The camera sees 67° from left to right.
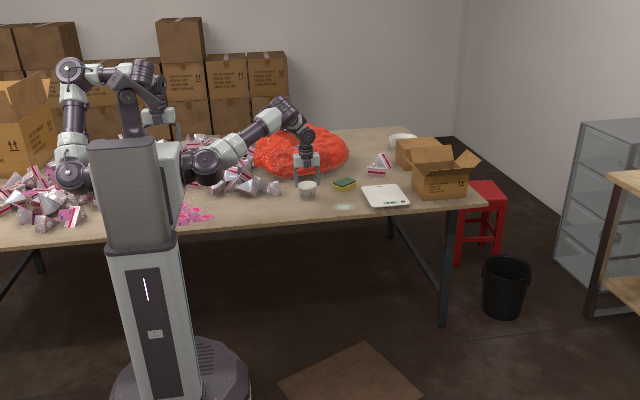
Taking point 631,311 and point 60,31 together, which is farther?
point 60,31

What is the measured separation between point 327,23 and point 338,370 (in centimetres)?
344.3

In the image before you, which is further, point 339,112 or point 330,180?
point 339,112

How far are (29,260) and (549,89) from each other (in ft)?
11.97

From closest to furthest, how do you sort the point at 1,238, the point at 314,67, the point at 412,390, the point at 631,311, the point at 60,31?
the point at 1,238
the point at 412,390
the point at 631,311
the point at 60,31
the point at 314,67

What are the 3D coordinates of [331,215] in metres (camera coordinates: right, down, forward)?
(0.047, 0.064, 1.999)

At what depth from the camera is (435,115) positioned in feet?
17.03

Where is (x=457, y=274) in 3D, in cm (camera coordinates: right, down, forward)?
(82.2, 44.6, 290.8)

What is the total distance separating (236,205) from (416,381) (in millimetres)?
1114

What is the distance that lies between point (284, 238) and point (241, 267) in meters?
0.43

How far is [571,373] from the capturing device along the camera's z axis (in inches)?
85.85

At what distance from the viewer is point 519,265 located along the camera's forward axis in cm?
255.9

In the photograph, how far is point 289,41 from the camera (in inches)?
182.97

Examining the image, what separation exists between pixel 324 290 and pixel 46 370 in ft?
4.70

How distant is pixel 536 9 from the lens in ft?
11.92

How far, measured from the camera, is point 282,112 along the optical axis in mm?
1737

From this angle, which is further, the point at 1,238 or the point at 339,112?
the point at 339,112

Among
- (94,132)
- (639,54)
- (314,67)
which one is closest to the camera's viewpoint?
(639,54)

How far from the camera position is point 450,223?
221.6cm

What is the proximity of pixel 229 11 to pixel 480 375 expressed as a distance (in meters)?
3.73

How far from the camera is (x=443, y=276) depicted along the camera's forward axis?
7.682ft

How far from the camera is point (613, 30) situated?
2.90 metres

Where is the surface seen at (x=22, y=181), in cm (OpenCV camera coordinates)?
(-137.8, -8.6, 225.3)
